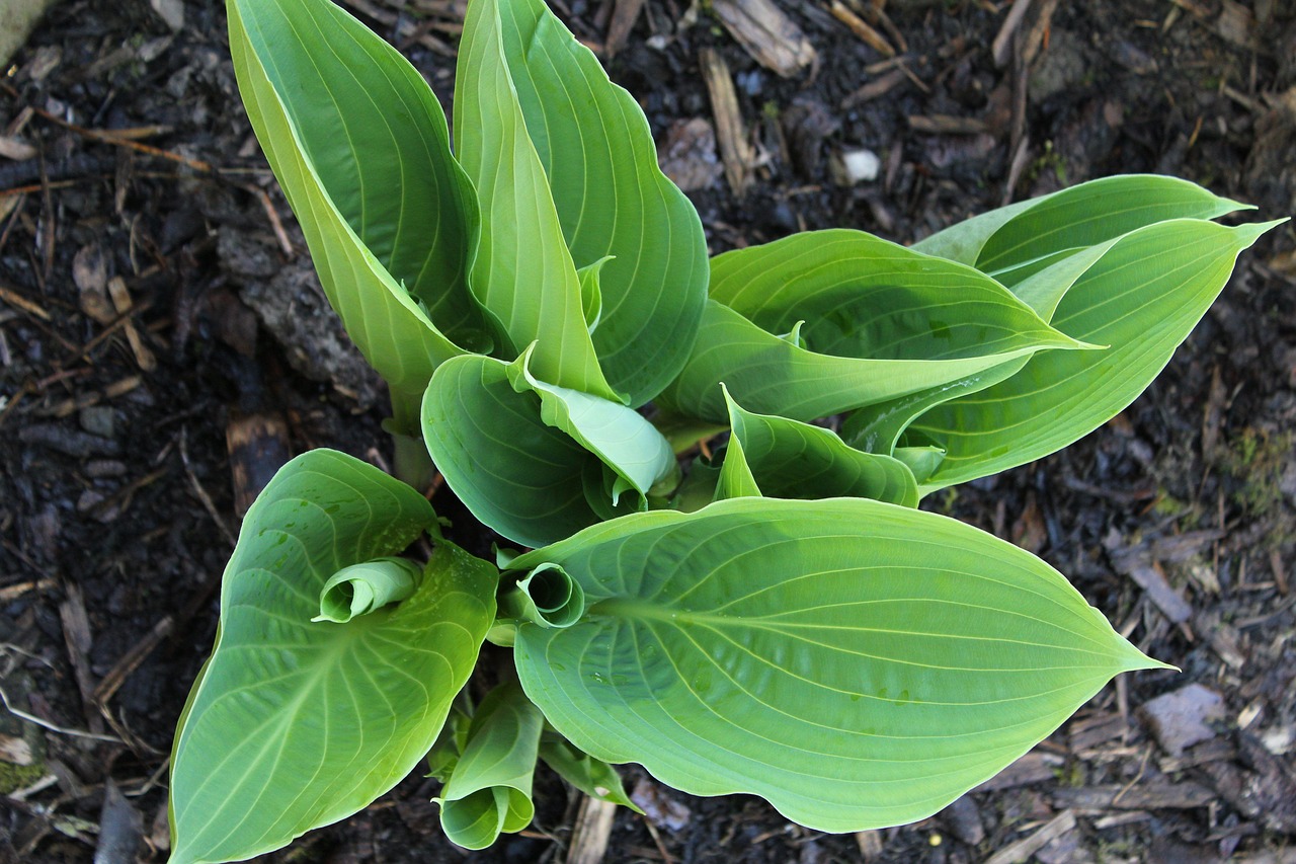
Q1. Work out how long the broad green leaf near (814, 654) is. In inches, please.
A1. 6.2

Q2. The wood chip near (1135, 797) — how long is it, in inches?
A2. 2.5

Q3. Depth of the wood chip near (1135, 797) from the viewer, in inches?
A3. 19.0

